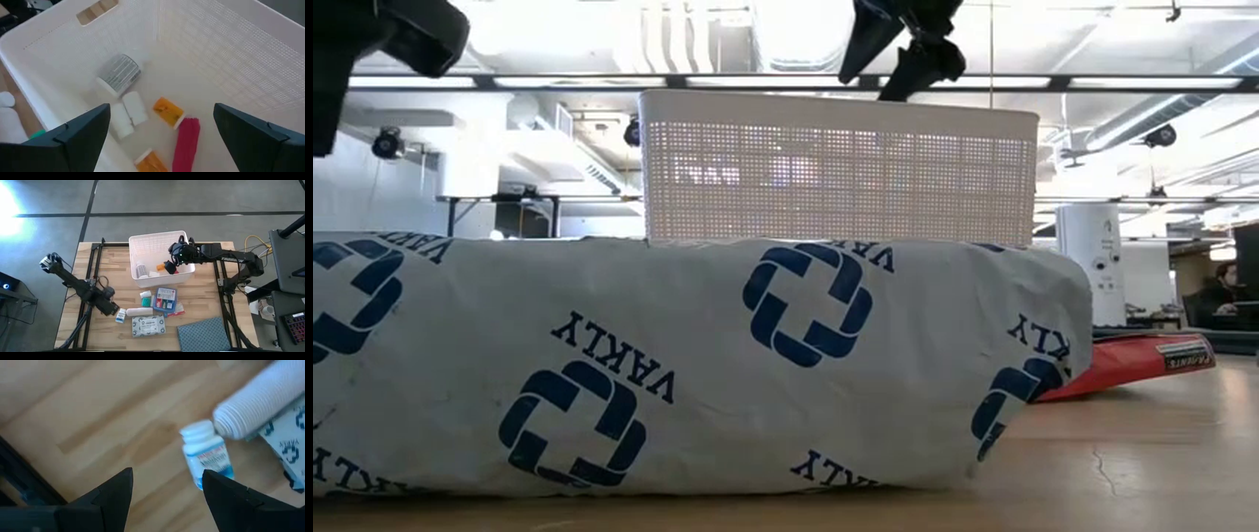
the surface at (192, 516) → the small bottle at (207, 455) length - 12.7 cm
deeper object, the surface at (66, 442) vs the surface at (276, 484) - the surface at (276, 484)
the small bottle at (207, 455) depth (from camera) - 19.6 cm
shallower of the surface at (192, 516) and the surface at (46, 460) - the surface at (46, 460)
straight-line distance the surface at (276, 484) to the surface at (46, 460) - 36.9 cm
